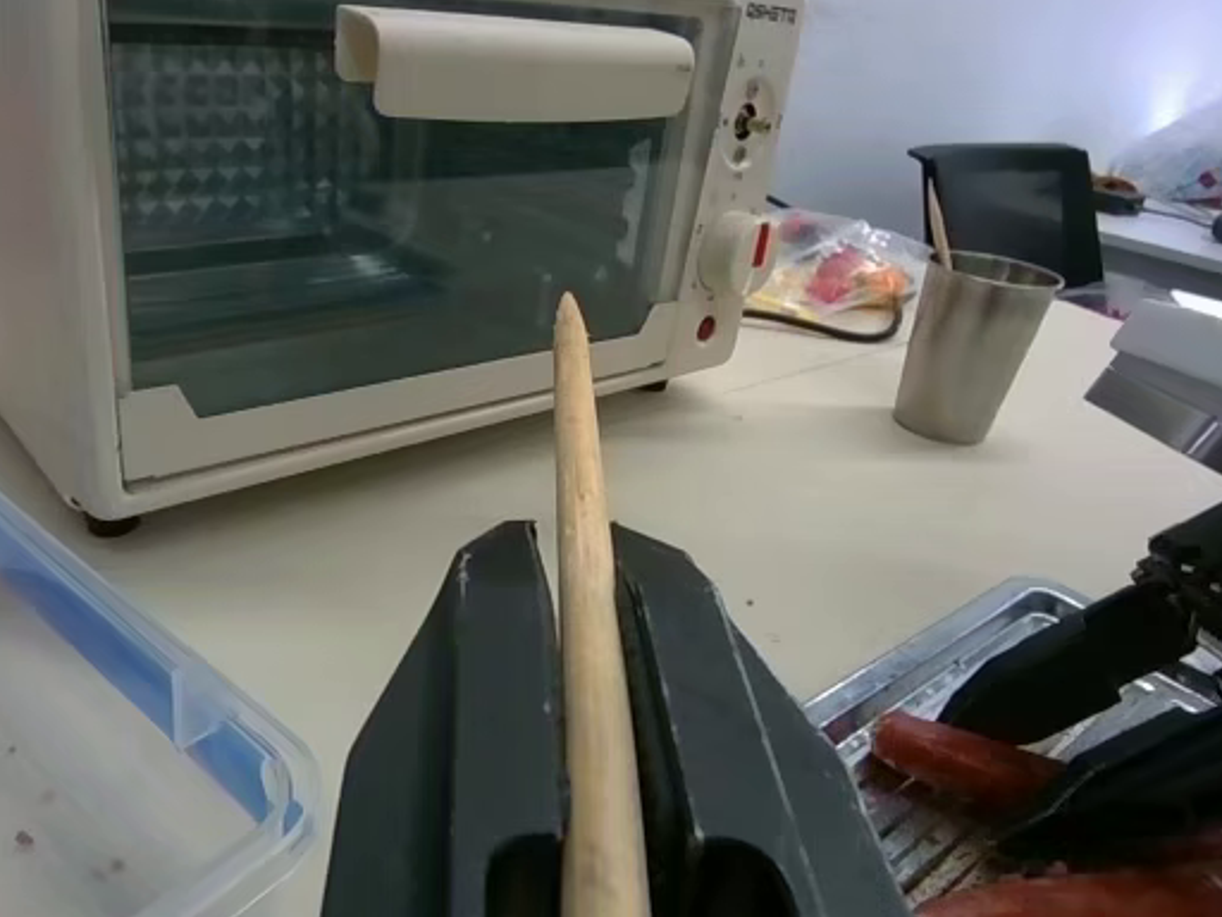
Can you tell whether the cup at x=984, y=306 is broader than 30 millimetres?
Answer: Yes.
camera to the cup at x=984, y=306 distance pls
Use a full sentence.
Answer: From the viewpoint of this photo, the cup at x=984, y=306 is 18.0 inches away.
